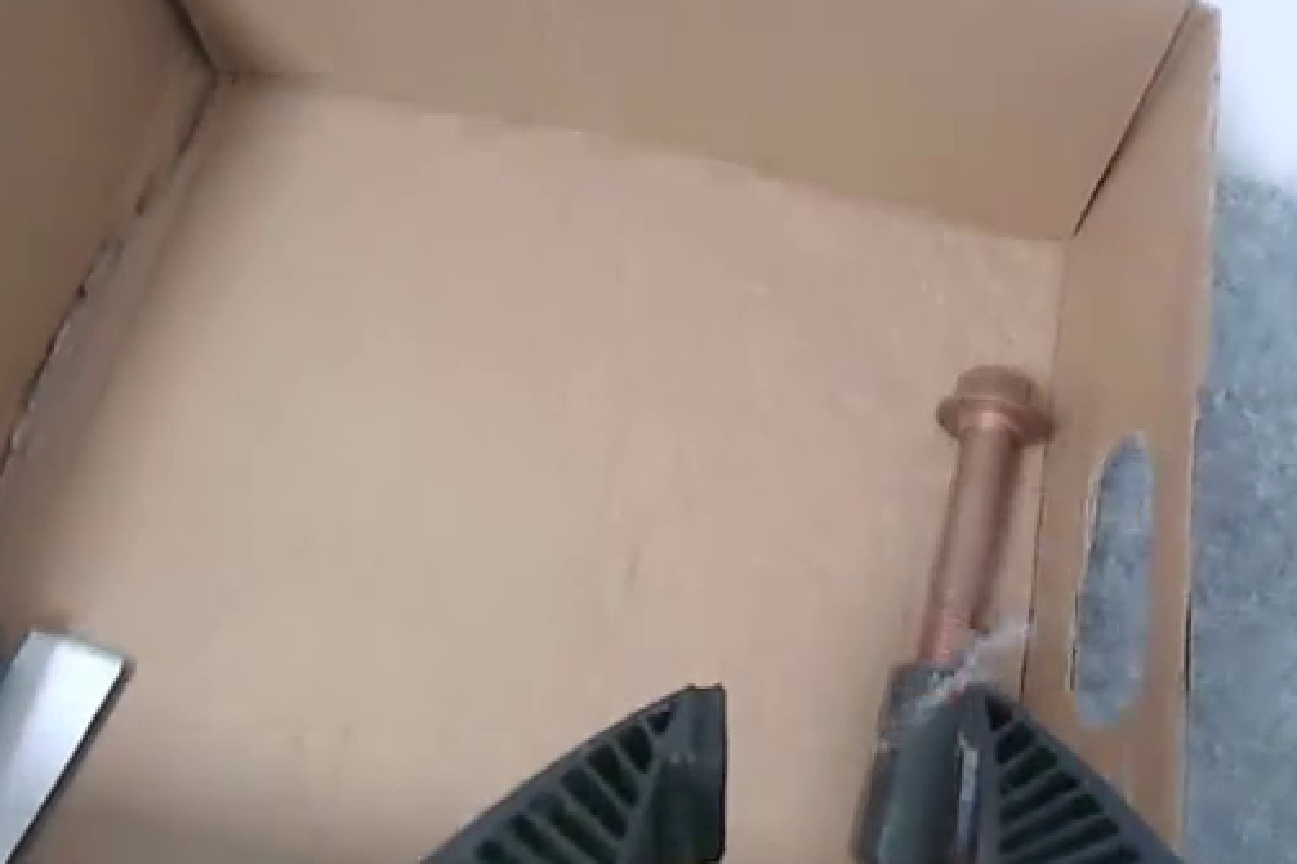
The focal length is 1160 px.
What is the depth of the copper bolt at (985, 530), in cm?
23.5
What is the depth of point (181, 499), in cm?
20.6
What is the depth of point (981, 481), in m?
0.225
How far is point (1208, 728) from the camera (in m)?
0.216
